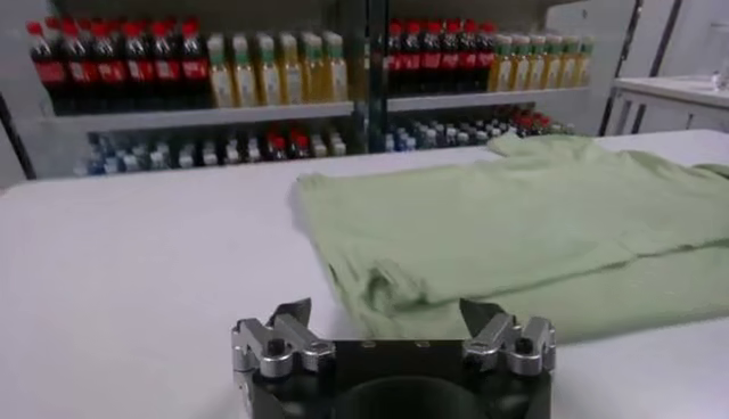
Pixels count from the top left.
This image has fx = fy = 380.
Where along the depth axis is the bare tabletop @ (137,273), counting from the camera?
I'd estimate 32.6 centimeters.
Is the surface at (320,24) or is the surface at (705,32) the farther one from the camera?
The surface at (705,32) is the farther one.
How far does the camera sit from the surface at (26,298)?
The camera is 29.7 centimeters from the surface at (26,298).
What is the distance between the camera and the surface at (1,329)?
Somewhere near 26.9 centimeters.
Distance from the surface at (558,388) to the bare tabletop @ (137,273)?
Around 34.1 centimeters.
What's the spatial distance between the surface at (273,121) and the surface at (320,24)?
About 40.7 centimeters.
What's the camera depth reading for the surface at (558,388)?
About 23.4 centimeters from the camera.
